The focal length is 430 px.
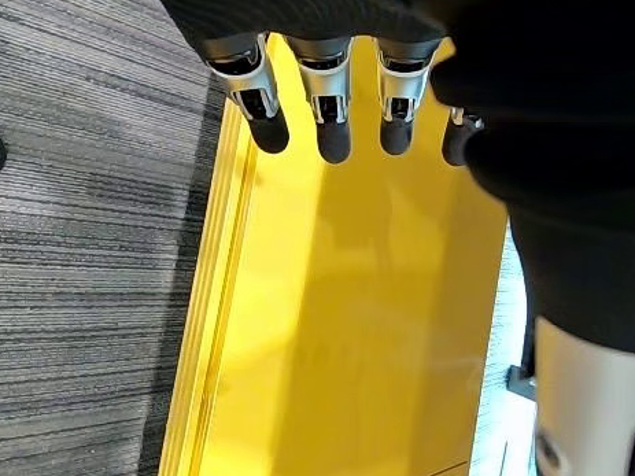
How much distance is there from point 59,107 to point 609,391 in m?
0.580

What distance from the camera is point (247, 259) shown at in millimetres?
392

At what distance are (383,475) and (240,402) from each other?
241mm

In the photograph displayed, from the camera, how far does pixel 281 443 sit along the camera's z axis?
0.424m

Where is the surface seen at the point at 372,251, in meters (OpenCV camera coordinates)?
(0.064, 0.016, 0.488)

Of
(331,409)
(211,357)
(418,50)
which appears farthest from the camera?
(331,409)

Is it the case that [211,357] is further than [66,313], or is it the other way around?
[66,313]

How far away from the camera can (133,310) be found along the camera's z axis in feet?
1.794

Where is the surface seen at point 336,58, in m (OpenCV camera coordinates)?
(0.006, -0.058, 0.139)

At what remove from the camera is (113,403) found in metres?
0.533

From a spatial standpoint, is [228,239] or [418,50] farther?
[228,239]

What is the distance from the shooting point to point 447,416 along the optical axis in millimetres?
597

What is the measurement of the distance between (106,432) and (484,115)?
59.5 cm

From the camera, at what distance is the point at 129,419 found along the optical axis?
1.783 feet

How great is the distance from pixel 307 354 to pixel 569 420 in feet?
1.265

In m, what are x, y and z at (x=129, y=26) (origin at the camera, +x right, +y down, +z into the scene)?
(-0.225, -0.255, 0.547)

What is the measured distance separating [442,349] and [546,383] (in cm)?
54.5

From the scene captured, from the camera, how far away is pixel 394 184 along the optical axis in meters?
0.506

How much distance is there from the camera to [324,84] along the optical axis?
153mm

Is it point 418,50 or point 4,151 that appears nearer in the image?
point 418,50

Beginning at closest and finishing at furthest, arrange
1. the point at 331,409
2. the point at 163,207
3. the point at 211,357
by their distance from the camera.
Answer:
the point at 211,357 < the point at 331,409 < the point at 163,207

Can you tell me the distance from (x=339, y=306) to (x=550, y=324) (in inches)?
15.88

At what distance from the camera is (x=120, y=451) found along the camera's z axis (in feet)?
1.767
